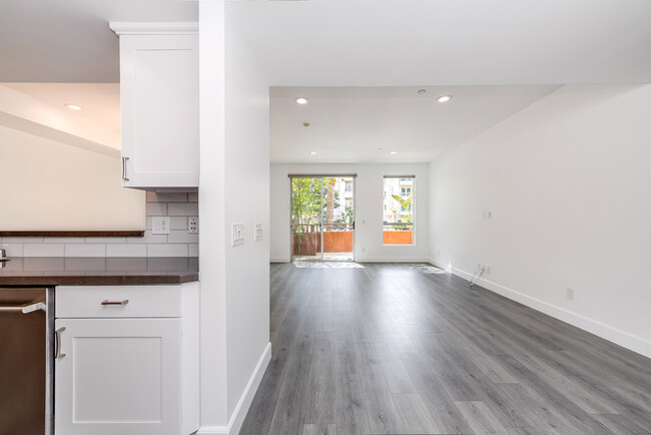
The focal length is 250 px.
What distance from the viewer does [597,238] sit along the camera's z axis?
2.50 m

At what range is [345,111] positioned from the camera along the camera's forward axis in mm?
3418

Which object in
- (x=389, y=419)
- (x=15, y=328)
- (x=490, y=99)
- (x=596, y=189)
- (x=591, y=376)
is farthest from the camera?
(x=490, y=99)

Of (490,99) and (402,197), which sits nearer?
(490,99)

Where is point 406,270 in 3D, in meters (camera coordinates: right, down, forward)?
(1.82, 1.18, 5.73)

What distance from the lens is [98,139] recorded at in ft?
8.52

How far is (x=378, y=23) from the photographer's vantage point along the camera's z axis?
1.47 meters

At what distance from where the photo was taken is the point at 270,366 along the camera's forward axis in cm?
201

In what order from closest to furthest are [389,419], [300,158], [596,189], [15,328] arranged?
[15,328], [389,419], [596,189], [300,158]

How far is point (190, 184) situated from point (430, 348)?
91.3 inches

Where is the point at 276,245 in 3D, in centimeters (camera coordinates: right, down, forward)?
(-128, 73, 671)

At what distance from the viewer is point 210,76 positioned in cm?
127

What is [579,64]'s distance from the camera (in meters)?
1.91

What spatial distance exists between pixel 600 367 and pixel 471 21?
2662mm

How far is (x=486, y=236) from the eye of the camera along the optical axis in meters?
4.16

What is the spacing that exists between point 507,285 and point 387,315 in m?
2.02

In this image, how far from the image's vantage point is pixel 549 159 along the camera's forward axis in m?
3.00

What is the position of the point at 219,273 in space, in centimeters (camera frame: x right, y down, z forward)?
(-52, 28, 126)

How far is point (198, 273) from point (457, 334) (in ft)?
8.15

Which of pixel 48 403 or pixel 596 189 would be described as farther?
pixel 596 189

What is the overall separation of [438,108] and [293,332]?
10.6ft

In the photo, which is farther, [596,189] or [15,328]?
[596,189]

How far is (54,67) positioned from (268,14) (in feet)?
6.11
